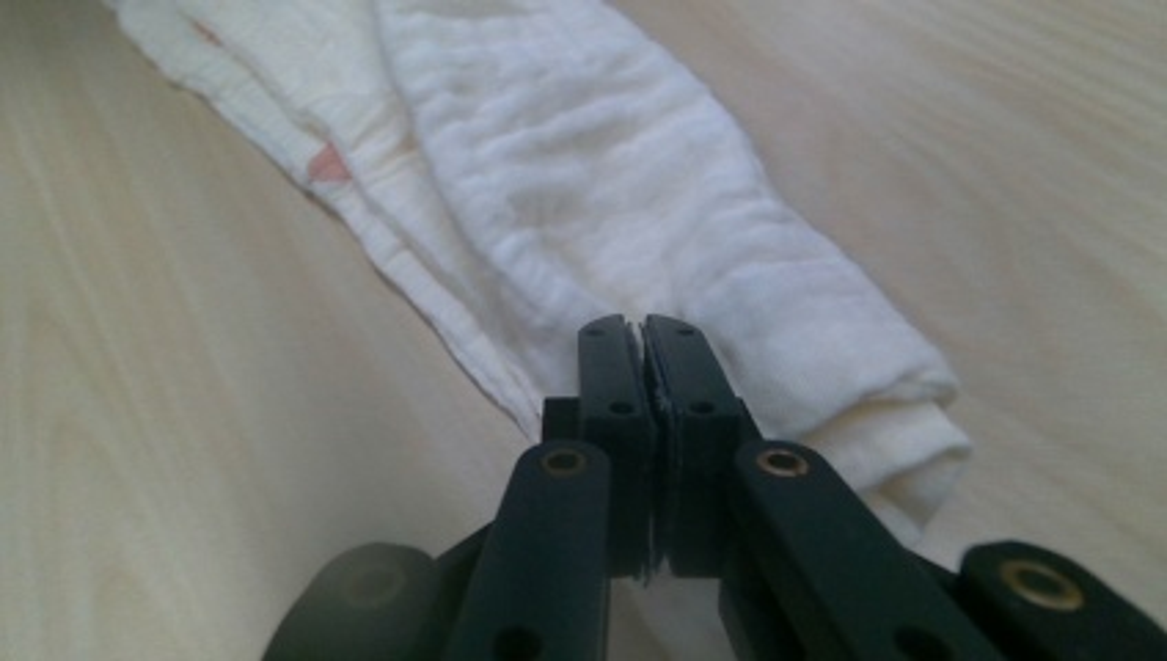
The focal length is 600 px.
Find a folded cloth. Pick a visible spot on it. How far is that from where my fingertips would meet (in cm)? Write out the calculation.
Where the fingertips would meet: pixel (629, 376), depth ≈ 11.2 cm
Folded cloth: pixel (579, 180), depth ≈ 13.3 cm
Ahead = object depth - fingertip depth = 13.3 - 11.2 = 2.1 cm
Right of the fingertips ≈ -0.9 cm
Down from the fingertips ≈ -4.2 cm
Total distance = √(ahead² + right² + down²) = √(2.1² + (-0.9)² + (-4.2)²) = 4.8 cm
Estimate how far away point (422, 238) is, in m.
0.135
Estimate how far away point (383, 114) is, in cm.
16.3
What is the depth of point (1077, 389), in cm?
10.5
